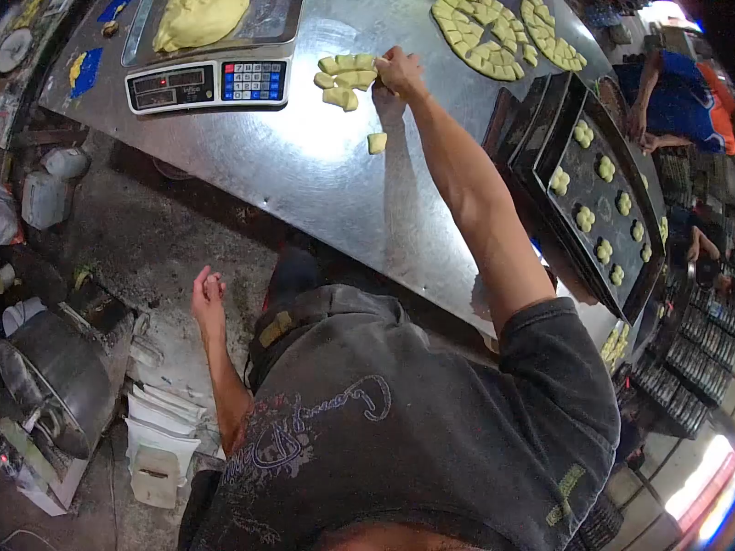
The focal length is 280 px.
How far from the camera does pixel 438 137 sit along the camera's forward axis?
0.341 m

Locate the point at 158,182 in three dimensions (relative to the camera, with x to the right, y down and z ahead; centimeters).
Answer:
(-112.2, -51.7, 116.0)

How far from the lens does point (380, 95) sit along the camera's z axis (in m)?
0.488

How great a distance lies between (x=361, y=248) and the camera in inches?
23.42

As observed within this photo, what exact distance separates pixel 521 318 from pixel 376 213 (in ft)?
1.348

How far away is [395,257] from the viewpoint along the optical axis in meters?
0.619

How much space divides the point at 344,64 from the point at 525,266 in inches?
19.38

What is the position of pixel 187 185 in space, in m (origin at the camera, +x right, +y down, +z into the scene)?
(-0.931, -0.482, 1.208)

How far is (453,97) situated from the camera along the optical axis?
1.714ft

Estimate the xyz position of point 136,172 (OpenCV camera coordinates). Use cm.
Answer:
(-127.8, -59.7, 111.1)

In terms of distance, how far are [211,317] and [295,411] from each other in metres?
0.314

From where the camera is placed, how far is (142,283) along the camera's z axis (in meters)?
1.244

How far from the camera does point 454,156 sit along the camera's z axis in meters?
0.324

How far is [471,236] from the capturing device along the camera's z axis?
29.9 cm

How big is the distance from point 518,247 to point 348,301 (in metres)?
0.313

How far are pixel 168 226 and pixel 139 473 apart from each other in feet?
4.443

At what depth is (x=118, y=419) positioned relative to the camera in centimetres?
92.8
